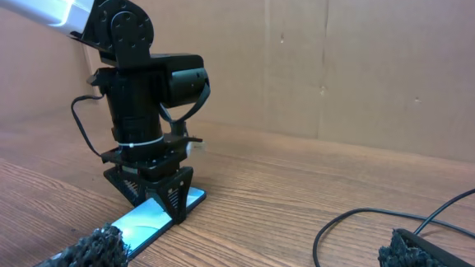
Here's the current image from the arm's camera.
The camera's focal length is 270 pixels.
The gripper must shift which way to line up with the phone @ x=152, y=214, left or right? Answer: Left.
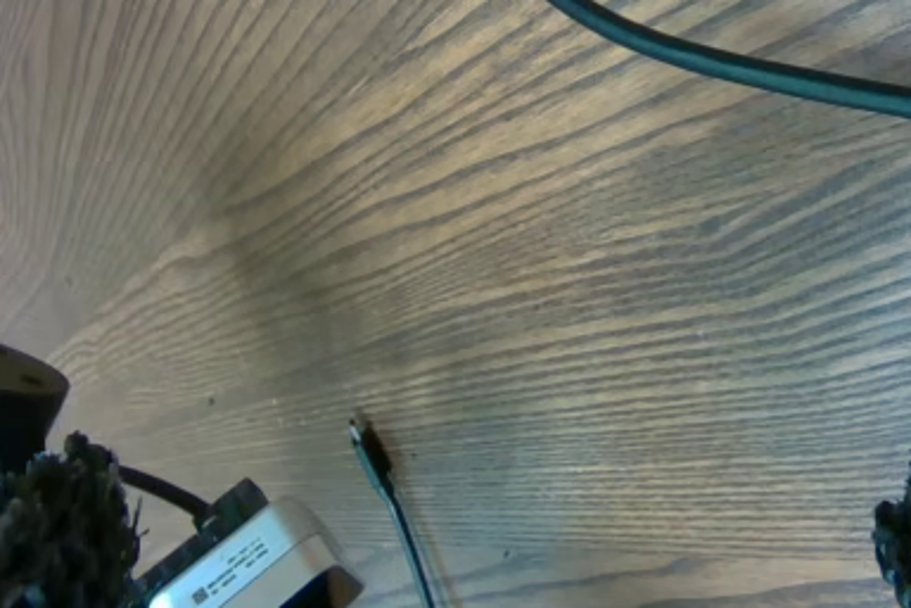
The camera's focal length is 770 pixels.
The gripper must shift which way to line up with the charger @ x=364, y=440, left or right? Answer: Left.
